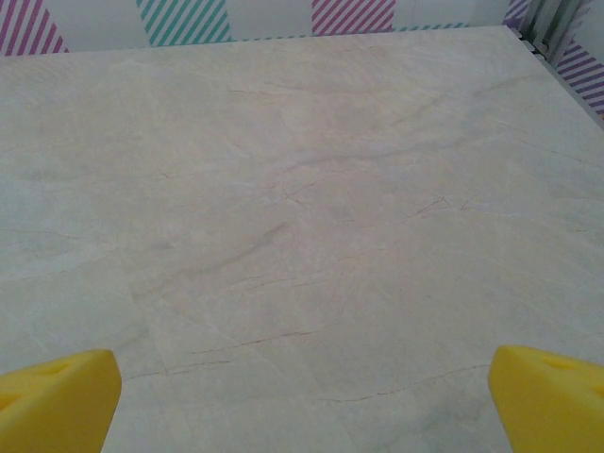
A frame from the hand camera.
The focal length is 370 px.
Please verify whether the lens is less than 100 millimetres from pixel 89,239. no
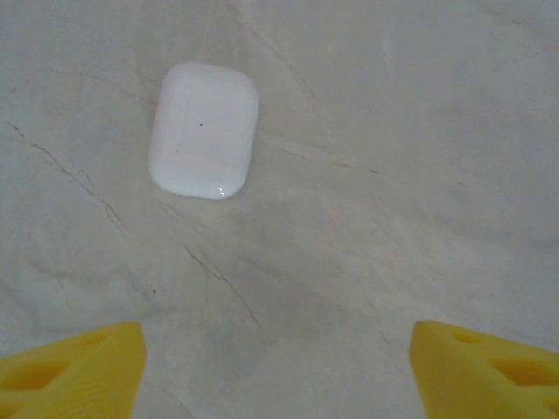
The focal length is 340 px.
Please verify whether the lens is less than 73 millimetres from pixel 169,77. no
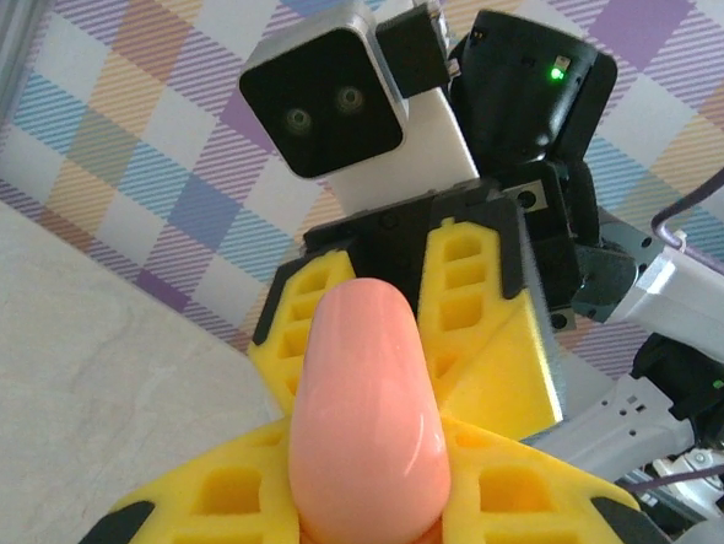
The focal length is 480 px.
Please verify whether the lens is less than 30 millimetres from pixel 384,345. no
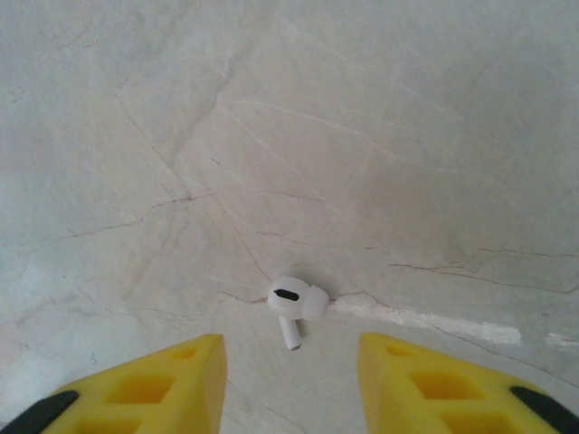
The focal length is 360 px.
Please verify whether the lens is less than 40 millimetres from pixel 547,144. no
